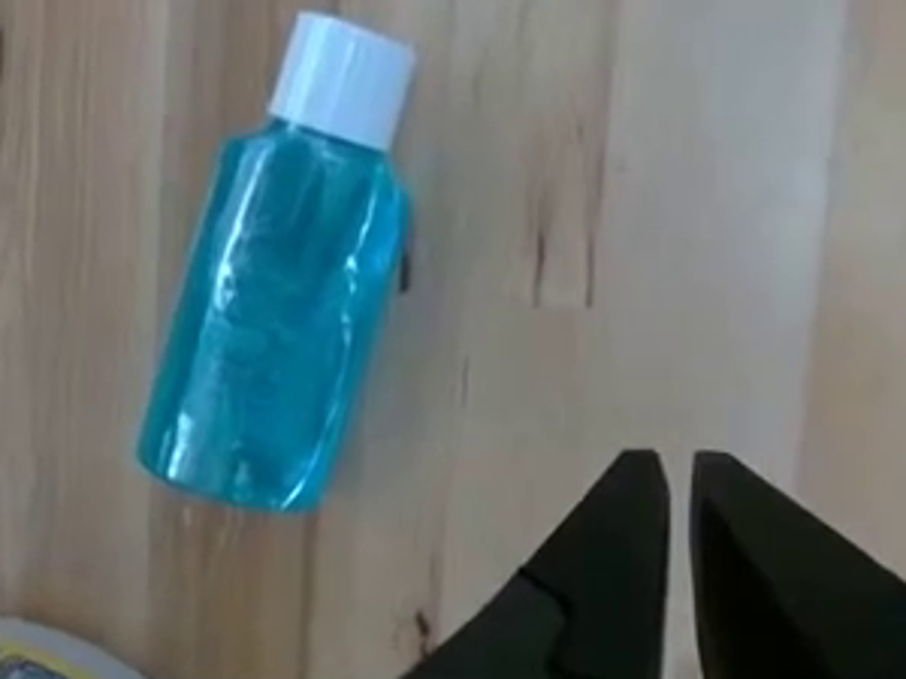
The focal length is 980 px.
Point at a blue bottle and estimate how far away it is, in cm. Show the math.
Pixel: (273, 273)
Edge pixels: (225, 503), (364, 28)
Span in pixels = sqrt((364 - 225)^2 + (503 - 28)^2) = 495 px
True span ≈ 9.1 cm
Depth = focal length * true span / span in pixels = 980 * 9.1 / 495 = 18.0 cm
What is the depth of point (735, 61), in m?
0.189
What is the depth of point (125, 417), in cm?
19.9
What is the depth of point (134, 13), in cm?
19.1
